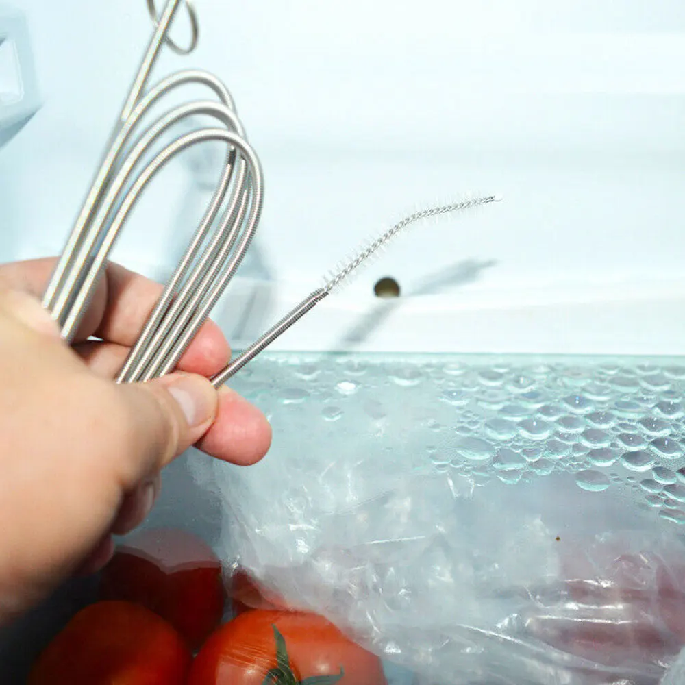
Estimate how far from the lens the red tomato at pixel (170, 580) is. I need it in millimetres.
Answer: 567 millimetres
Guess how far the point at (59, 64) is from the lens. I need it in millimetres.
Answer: 743 millimetres
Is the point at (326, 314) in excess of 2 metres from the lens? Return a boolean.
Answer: false
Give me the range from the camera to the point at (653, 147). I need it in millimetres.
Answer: 729 millimetres
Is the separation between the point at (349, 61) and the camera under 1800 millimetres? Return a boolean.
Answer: true
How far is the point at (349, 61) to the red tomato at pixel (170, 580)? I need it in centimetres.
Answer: 33.4 centimetres
